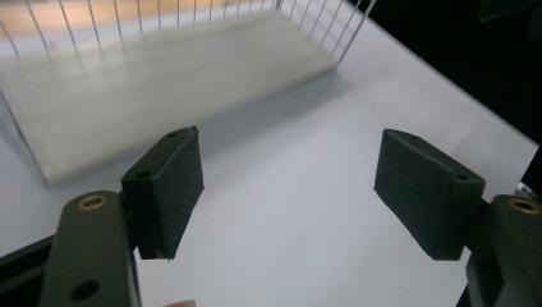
(1) Find the distance between pixel [326, 288] and the camera.
Options: 245 mm | 157 mm
Solution: 245 mm
(2) For this image, determine the depth of the white table @ [301, 211].
Options: 550 mm | 283 mm
Solution: 283 mm
(3) What distance separates pixel [410, 159] from the camera?
Options: 89 mm | 149 mm
Solution: 89 mm
(4) Need to know how much deeper pixel [223, 13] is than pixel [423, 149].
Options: 331 mm | 565 mm
Solution: 331 mm
(5) Guess how far pixel [495, 136] is from the lens.
Options: 210 mm | 458 mm
Solution: 458 mm
